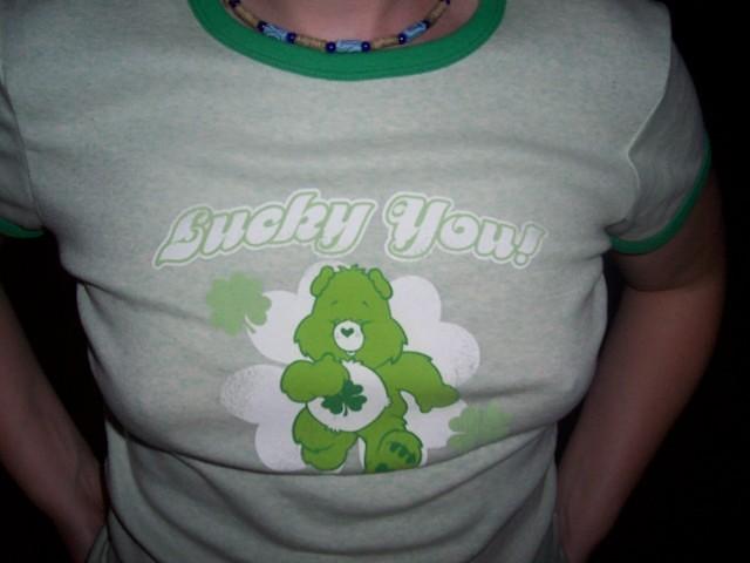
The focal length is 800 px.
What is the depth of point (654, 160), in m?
0.546
